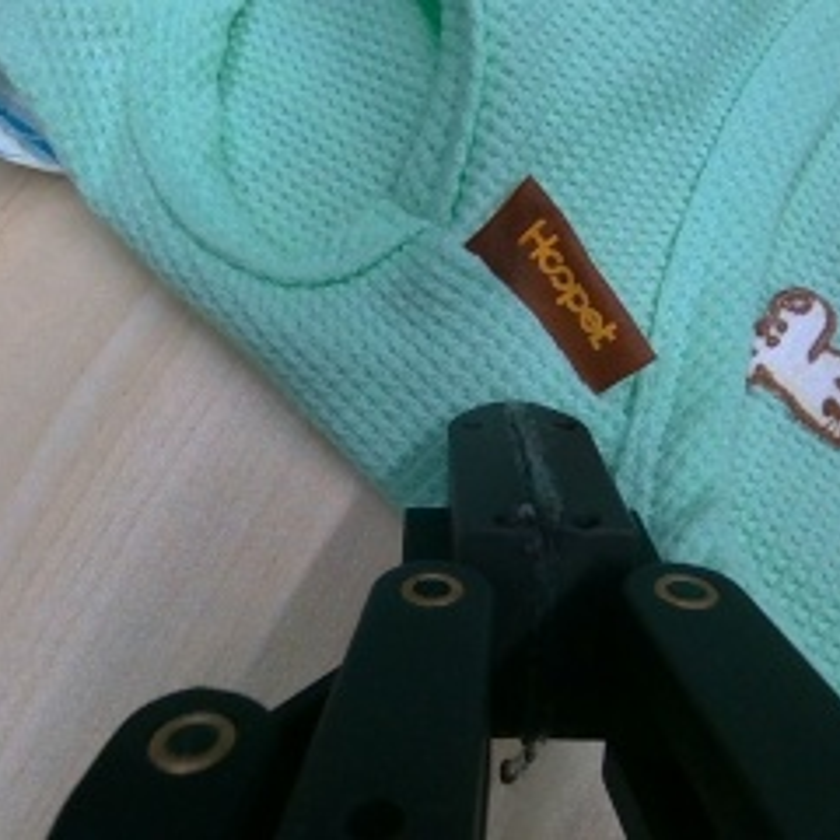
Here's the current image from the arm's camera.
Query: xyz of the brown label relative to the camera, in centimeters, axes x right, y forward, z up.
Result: (1.2, 11.0, 2.5)
